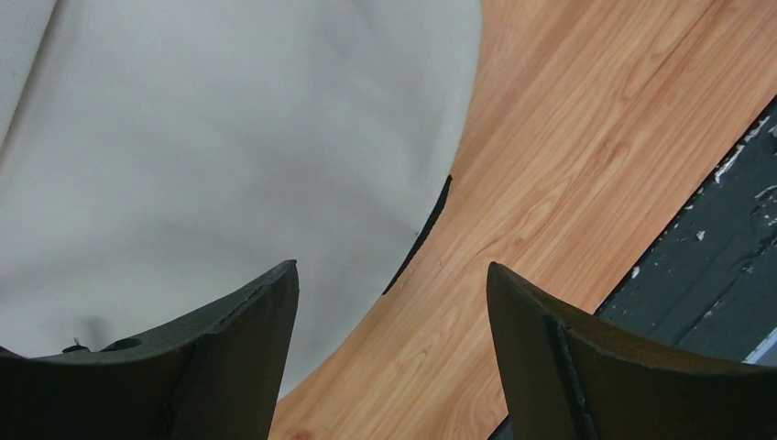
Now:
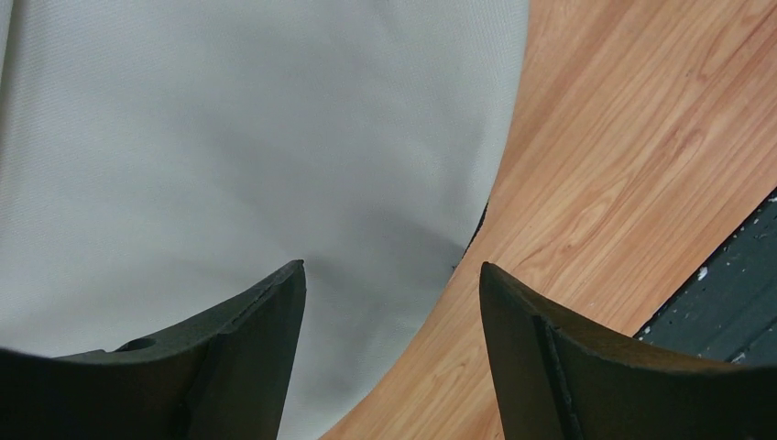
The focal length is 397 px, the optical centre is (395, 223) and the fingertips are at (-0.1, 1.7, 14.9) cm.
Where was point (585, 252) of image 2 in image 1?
[534, 246]
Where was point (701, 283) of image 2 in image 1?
[635, 281]
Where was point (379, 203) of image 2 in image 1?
[356, 181]
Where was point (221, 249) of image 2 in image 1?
[213, 216]
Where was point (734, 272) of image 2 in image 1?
[661, 272]
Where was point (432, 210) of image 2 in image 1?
[400, 184]
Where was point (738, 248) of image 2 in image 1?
[663, 250]
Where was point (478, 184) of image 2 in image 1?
[440, 161]
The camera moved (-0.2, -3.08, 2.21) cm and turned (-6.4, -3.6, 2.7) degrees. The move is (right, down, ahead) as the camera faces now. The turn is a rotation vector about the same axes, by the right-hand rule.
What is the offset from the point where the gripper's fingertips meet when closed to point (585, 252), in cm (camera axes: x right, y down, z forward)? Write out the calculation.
Match in image 1: (534, 246)
Lens distortion: small
Corrected for the turn = (534, 246) rotated by (6.4, 3.6, -2.7) degrees = (563, 194)
Disparity in y = 194 − 252 = -58 px
Pixels from centre = 194 − 223 = -29 px
Depth = (focal length × move down − pixels from centre × move ahead) / disparity = (397 × (-3.08) − (-29) × 2.21) / (-58) = (-1222.76 − (-64.09)) / (-58) = -1158.67 / (-58) = 20.0 cm
Right of the camera = (x − centre x) × depth / focal length = (585 − 395) × 20.0 / 397 = 9.6 cm
Down from the camera = (y − centre y) × depth / focal length = (252 − 223) × 20.0 / 397 = 1.5 cm
Offset = (right, down, depth) − fingertips = (9.6, 1.5, 20.0) − (-0.1, 1.7, 14.9) = (9.7, -0.2, 5.1) cm
Between the fingers? no
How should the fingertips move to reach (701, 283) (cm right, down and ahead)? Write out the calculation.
Match in image 1: (635, 281)
Lens distortion: small
Corrected for the turn = (635, 281) rotated by (6.4, 3.6, -2.7) degrees = (670, 225)
Disparity in y = 225 − 283 = -58 px
Pixels from centre = 225 − 223 = 2 px
Depth = (focal length × move down − pixels from centre × move ahead) / disparity = (397 × (-3.08) − 2 × 2.21) / (-58) = (-1222.76 − 4.42) / (-58) = -1227.18 / (-58) = 21.2 cm
Right of the camera ≈ 16.6 cm
Down from the camera ≈ 3.2 cm
Offset = (right, down, depth) − fingertips = (16.6, 3.2, 21.2) − (-0.1, 1.7, 14.9) = (16.7, 1.5, 6.3) cm
Between the fingers? no
